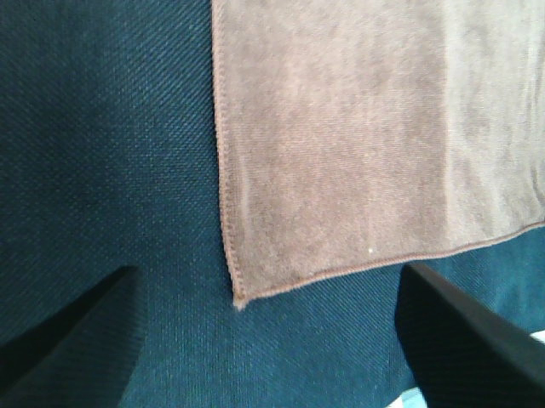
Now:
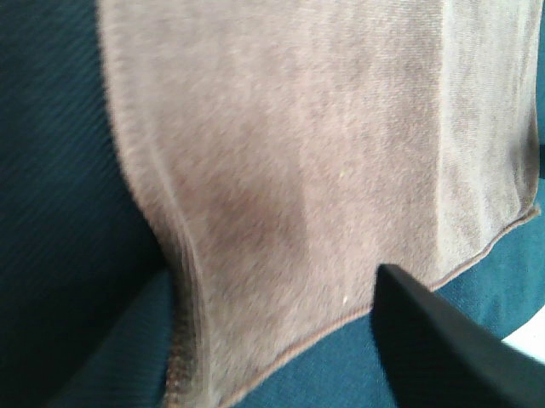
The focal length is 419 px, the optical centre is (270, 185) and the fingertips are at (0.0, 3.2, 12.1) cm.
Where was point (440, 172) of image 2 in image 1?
[450, 163]
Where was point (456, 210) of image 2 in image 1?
[469, 199]
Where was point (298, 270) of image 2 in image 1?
[328, 217]
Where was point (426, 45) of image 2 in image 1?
[433, 65]
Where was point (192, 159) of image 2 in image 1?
[260, 129]
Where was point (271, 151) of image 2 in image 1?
[310, 131]
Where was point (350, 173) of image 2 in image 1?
[373, 155]
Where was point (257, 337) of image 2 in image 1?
[300, 257]
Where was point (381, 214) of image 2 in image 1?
[399, 191]
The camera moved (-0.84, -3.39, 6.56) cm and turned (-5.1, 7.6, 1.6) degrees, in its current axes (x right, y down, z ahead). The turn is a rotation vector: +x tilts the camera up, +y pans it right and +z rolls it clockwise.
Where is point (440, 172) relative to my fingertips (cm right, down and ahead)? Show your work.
Same point in image 1: (450, 163)
Lens distortion: small
With the camera's turn undone = (450, 163) rotated by (5.1, -7.6, -1.6) degrees = (387, 123)
Disparity in x = 387 − 440 = -53 px
Pixels from centre = 387 − 270 = 117 px
Depth = (focal length × move right − pixels from centre × move ahead) ÷ disparity = (419 × (-0.84) − 117 × 6.56) ÷ (-53) = (-351.96 − 767.52) ÷ (-53) = -1119.48 ÷ (-53) = 21.1 cm
Right of the camera = (x − centre x) × depth ÷ focal length = (440 − 270) × 21.1 ÷ 419 = 8.6 cm
Down from the camera = (y − centre y) × depth ÷ focal length = (172 − 185) × 21.1 ÷ 419 = -0.7 cm
From the fingertips = (right, down, depth) − fingertips = (8.6, -0.7, 21.1) − (0.0, 3.2, 12.1) = (8.6, -3.9, 9.0) cm
Is that point where the fingertips would close? no
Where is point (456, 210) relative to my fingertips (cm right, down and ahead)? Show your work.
Same point in image 1: (469, 199)
Lens distortion: small
With the camera's turn undone = (469, 199) rotated by (5.1, -7.6, -1.6) degrees = (405, 157)
Disparity in y = 157 − 210 = -53 px
Pixels from centre = 157 − 185 = -28 px
Depth = (focal length × move down − pixels from centre × move ahead) ÷ disparity = (419 × (-3.39) − (-28) × 6.56) ÷ (-53) = (-1420.41 − (-183.68)) ÷ (-53) = -1236.73 ÷ (-53) = 23.3 cm
Right of the camera = (x − centre x) × depth ÷ focal length = (456 − 270) × 23.3 ÷ 419 = 10.3 cm
Down from the camera = (y − centre y) × depth ÷ focal length = (210 − 185) × 23.3 ÷ 419 = 1.4 cm
From the fingertips = (right, down, depth) − fingertips = (10.3, 1.4, 23.3) − (0.0, 3.2, 12.1) = (10.3, -1.8, 11.2) cm
Is that point where the fingertips would close? no
